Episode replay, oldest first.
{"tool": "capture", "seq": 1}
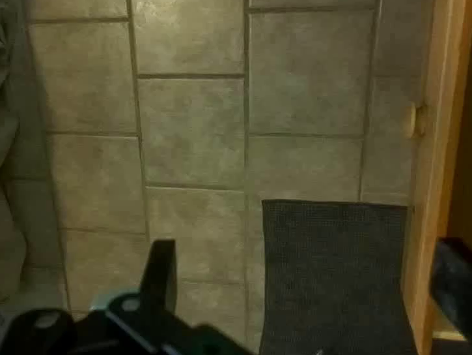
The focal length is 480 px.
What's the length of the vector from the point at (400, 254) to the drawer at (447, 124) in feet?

~3.2 feet.

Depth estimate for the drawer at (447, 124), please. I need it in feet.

~1.5 feet.

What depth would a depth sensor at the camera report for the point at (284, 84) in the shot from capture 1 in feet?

~4.2 feet.

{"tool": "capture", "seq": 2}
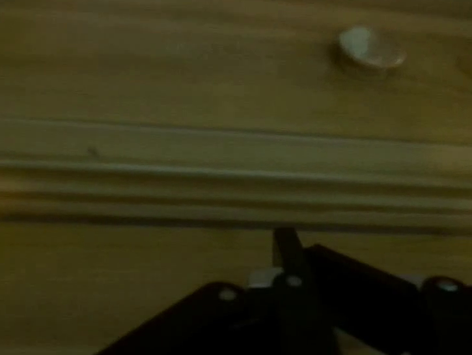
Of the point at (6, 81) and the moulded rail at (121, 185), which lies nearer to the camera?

The moulded rail at (121, 185).

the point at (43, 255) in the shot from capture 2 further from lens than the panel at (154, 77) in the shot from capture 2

No.

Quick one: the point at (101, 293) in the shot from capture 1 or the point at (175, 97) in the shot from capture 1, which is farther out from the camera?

The point at (101, 293) in the shot from capture 1.

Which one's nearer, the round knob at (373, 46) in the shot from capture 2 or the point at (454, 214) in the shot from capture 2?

The point at (454, 214) in the shot from capture 2.

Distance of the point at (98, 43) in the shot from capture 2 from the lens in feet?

~1.1 feet.

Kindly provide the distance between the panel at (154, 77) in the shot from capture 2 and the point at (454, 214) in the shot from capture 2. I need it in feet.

~0.6 feet.

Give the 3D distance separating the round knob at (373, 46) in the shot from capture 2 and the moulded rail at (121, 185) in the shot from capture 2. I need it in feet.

~0.7 feet.

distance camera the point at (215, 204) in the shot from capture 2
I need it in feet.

~0.8 feet.

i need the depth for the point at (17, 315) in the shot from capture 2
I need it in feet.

~0.6 feet.

